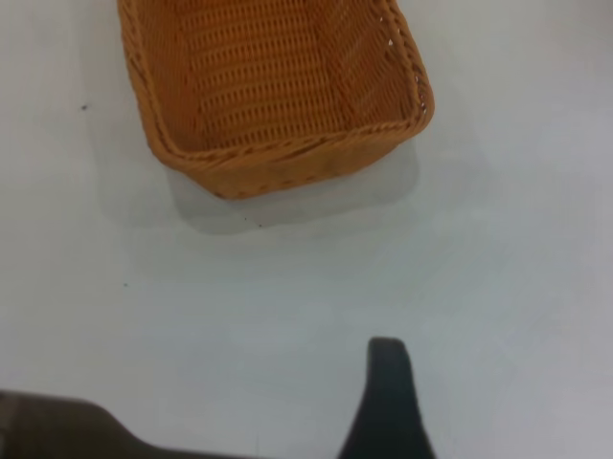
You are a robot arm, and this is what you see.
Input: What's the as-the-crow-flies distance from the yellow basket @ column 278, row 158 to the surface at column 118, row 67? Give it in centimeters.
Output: 22.3 centimeters
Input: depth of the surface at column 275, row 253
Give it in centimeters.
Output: 44.8 centimeters
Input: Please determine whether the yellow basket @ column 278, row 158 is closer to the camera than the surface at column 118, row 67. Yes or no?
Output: yes
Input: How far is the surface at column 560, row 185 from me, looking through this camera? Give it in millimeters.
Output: 483 millimeters
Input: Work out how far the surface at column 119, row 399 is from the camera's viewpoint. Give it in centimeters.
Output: 39.8 centimeters
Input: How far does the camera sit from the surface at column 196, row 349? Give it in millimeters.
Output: 415 millimeters
